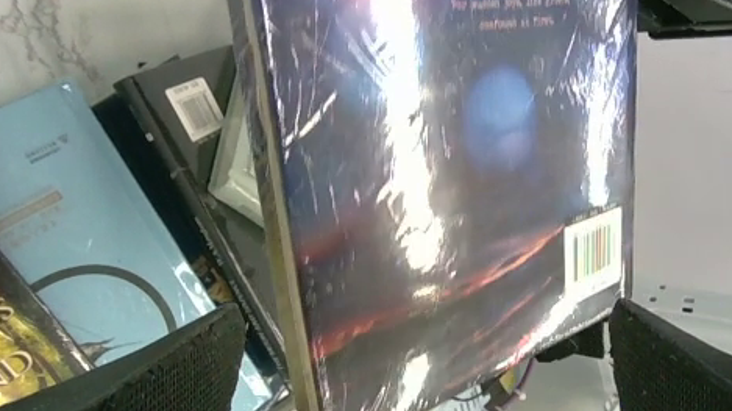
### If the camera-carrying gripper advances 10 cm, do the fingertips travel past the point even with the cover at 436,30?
Yes.

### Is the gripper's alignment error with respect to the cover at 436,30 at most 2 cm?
No.

